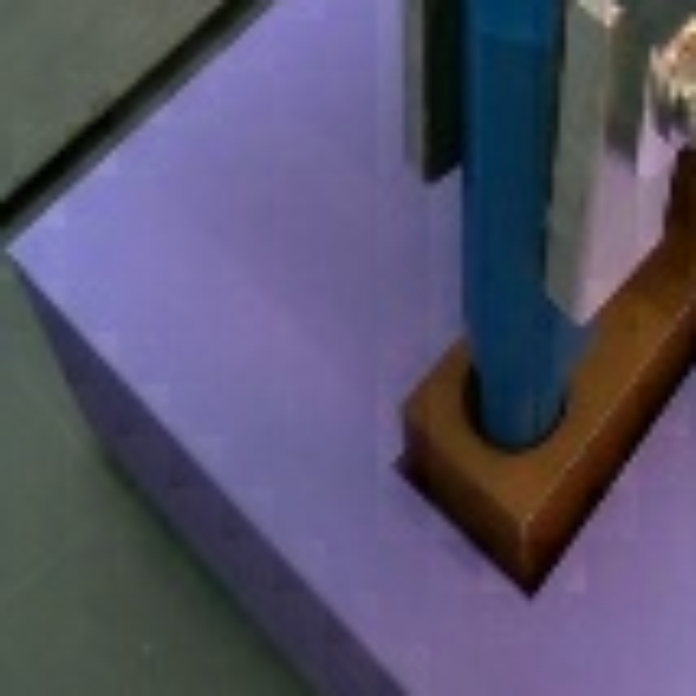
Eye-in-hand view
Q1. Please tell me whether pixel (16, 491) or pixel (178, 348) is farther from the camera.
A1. pixel (16, 491)

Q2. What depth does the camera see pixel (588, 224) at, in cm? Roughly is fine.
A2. roughly 13 centimetres

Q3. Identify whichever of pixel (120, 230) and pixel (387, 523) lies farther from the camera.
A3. pixel (120, 230)

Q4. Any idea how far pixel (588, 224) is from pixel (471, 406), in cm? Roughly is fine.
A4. roughly 6 centimetres

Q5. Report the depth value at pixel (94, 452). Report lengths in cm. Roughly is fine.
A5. roughly 28 centimetres

